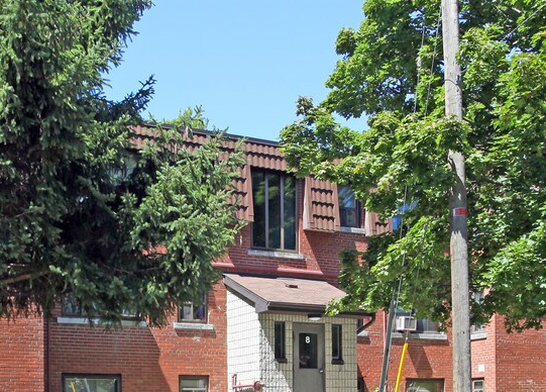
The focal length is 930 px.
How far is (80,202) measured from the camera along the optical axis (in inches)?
520

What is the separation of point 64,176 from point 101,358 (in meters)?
9.04

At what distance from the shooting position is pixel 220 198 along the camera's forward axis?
43.6 feet

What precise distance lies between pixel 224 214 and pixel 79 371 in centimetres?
941

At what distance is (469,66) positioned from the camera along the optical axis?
47.1 feet

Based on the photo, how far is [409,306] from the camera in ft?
49.6

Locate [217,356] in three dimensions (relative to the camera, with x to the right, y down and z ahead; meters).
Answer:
(-1.36, 3.95, 22.79)

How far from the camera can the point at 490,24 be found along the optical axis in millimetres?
15511

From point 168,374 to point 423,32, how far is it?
10.3m

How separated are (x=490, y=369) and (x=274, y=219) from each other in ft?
25.7

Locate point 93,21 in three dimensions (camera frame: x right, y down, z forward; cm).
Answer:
(-253, -245, 1312)

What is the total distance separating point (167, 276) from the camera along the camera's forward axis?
42.6 ft

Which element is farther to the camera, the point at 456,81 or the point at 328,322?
the point at 328,322

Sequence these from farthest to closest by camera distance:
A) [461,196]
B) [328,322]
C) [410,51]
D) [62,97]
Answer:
1. [328,322]
2. [410,51]
3. [461,196]
4. [62,97]

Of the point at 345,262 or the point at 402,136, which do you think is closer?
the point at 402,136

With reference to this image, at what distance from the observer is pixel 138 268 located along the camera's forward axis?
1320 cm

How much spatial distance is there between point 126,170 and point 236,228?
1.90 m

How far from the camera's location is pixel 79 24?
39.6 feet

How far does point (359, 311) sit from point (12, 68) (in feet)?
44.0

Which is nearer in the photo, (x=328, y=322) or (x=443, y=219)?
(x=443, y=219)

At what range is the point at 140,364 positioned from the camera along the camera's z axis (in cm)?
2163

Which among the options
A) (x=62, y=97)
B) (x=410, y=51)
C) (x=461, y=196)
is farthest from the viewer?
(x=410, y=51)

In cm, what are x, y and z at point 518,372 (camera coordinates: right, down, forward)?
(697, 504, 2698)
